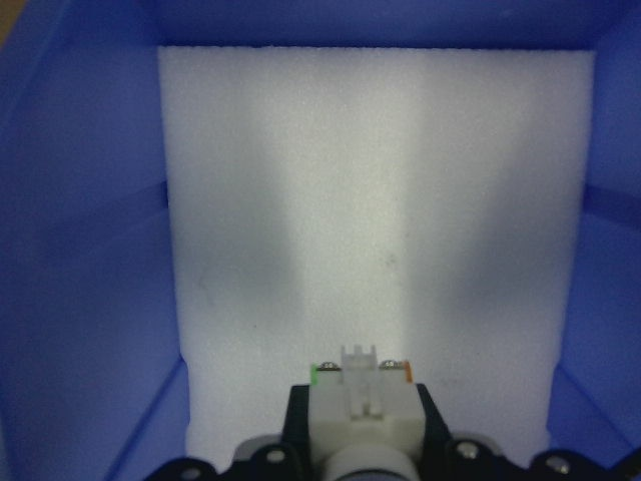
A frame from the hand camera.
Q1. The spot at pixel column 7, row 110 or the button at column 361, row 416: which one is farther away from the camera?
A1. button at column 361, row 416

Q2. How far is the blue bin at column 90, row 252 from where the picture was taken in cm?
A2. 14.7

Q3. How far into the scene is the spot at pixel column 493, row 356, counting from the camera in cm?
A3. 22.1

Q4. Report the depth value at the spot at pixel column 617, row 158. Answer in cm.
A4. 18.3

